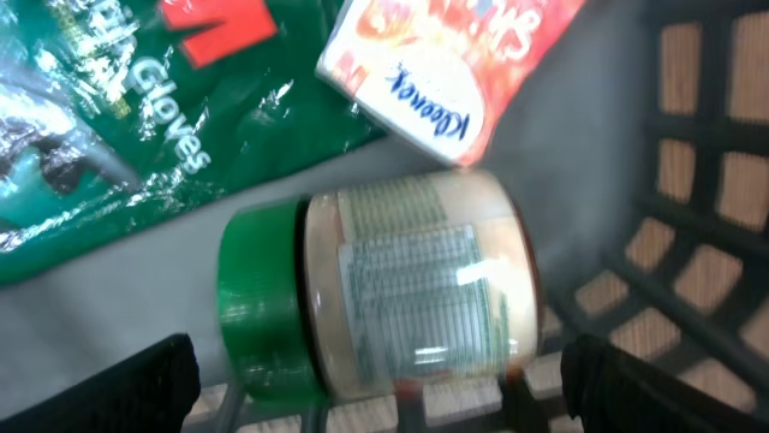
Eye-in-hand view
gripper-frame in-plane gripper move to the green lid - left 0.030 metres, up 0.008 metres
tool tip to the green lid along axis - 0.006 metres
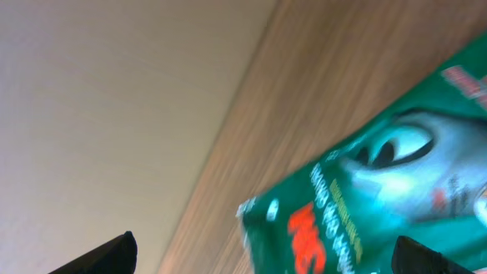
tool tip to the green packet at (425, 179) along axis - 0.084 metres
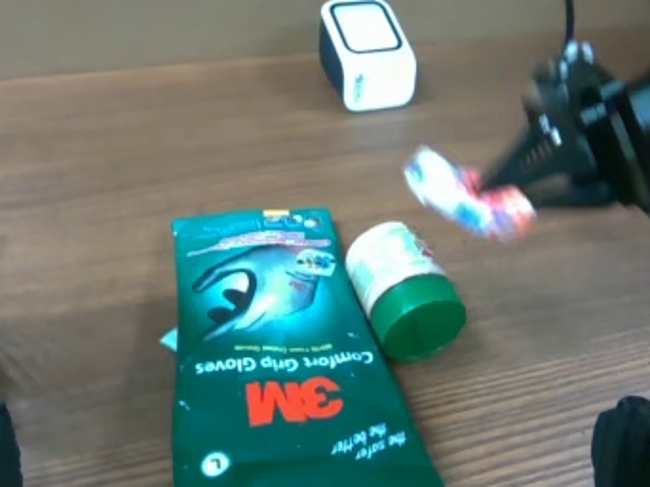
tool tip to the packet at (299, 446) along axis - 0.177 metres
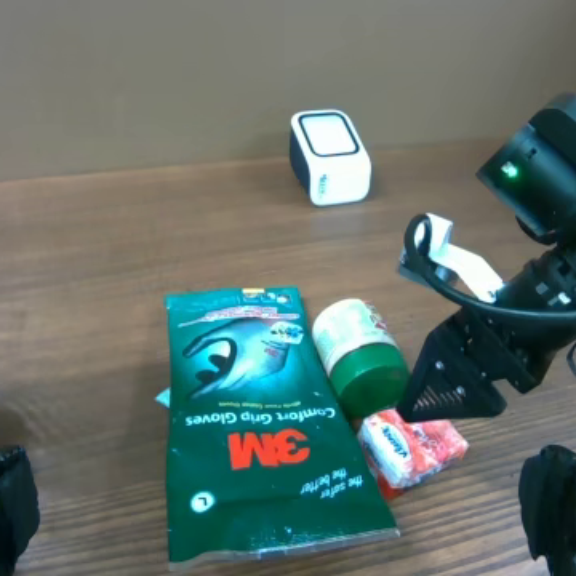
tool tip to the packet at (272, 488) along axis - 0.176 metres
